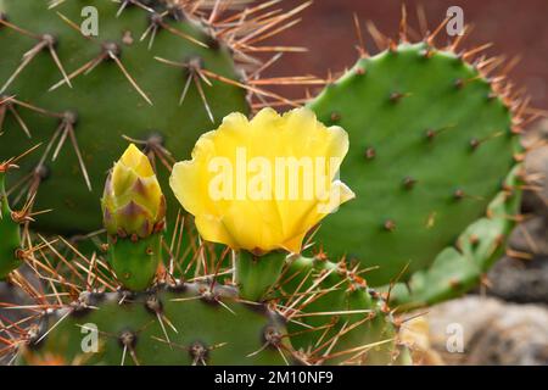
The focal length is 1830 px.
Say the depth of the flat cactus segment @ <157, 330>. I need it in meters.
Somewhere near 0.744 m.
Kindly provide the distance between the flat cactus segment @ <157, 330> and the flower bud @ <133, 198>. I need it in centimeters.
About 5.9 cm, straight-line.
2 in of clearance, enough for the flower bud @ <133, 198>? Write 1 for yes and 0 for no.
1
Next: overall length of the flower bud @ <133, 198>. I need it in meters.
0.037 m, roughly.
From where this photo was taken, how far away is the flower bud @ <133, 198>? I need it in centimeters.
Around 72.1 cm.
